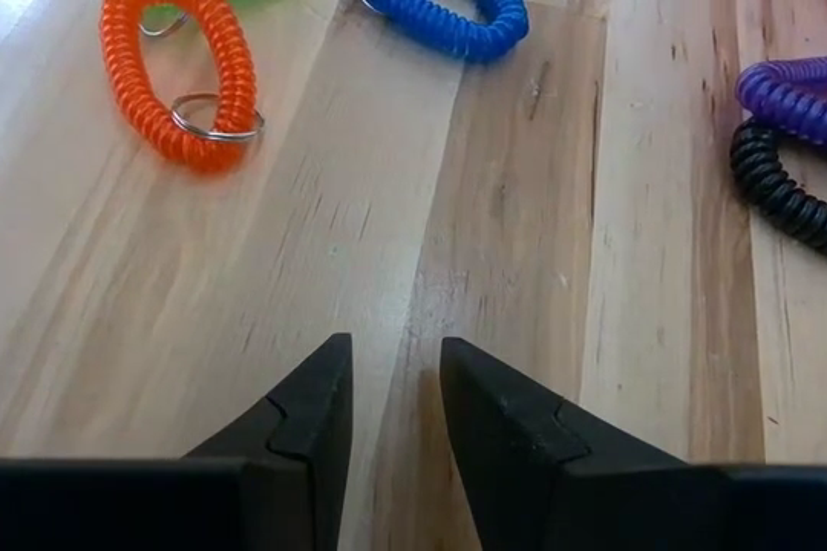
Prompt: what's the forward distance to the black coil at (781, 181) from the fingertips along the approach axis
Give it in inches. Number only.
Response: 1.5

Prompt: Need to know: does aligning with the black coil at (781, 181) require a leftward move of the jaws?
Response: no

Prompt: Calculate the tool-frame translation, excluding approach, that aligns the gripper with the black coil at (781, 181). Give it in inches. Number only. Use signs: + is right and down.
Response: 4.2, -1.4

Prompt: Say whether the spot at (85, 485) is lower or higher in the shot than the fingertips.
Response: lower

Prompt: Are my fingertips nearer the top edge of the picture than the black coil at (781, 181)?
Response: no

